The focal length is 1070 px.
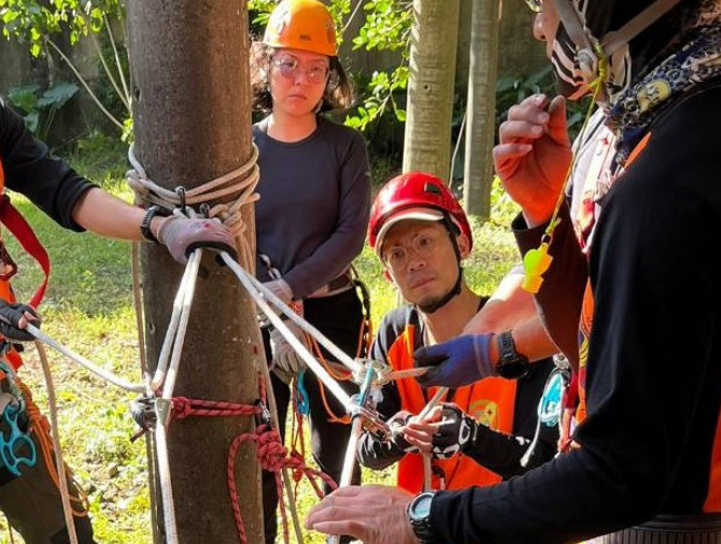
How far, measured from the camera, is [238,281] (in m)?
2.71

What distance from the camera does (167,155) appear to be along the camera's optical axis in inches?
105

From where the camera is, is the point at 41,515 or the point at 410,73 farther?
the point at 410,73

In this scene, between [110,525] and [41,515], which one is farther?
[110,525]

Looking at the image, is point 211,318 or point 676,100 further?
point 211,318

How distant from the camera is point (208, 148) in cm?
266

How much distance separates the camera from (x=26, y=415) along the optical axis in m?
3.07

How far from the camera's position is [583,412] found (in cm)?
192

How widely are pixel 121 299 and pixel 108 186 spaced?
4.21m

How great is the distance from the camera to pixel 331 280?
13.5ft

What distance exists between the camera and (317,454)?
410 centimetres

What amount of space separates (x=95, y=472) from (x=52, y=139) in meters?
11.1

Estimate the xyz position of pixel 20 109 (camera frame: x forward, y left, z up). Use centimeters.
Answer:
(1503, 488, 235)

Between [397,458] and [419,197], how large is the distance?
2.64 feet

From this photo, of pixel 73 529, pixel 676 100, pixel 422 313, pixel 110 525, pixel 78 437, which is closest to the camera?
pixel 676 100

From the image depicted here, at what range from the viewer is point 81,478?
15.7 feet

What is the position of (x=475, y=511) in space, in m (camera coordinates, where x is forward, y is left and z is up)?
(1.77, -0.19, -0.40)

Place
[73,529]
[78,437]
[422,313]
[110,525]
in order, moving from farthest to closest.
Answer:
[78,437] → [110,525] → [422,313] → [73,529]

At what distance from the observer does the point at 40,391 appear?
6202 mm

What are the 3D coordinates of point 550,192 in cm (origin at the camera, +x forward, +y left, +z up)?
(237, -41, 17)

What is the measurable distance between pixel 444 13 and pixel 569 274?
4.74m

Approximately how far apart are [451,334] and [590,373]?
62.0 inches

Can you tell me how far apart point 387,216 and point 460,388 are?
621mm
